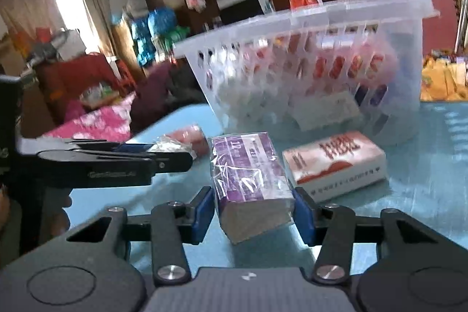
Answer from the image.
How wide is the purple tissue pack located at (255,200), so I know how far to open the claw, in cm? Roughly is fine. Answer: about 3 cm
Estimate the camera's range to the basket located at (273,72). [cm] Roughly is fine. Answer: about 25 cm
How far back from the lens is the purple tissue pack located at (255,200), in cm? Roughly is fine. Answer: about 12 cm
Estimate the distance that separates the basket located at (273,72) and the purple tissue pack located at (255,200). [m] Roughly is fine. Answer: about 0.16 m
